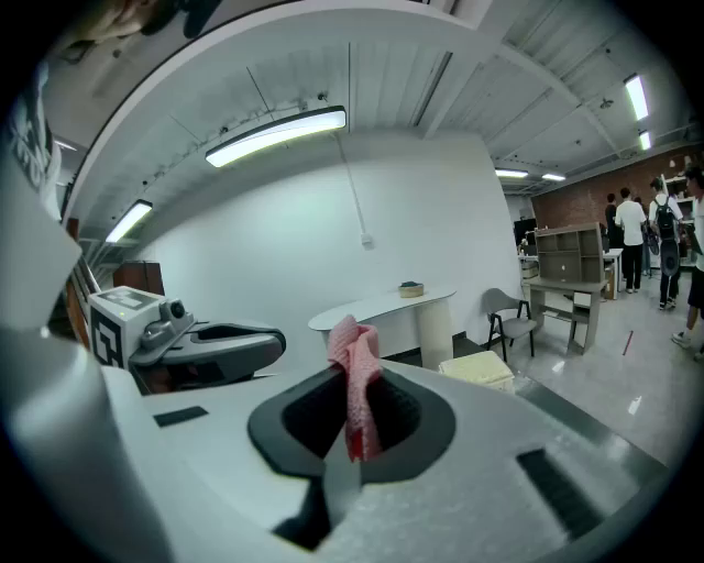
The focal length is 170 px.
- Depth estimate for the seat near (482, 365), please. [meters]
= 0.71
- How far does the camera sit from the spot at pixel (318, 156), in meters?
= 1.57
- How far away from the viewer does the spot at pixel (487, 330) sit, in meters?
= 1.71
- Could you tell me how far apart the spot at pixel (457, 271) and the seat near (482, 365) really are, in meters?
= 1.19
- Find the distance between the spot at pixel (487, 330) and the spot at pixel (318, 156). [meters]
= 2.91
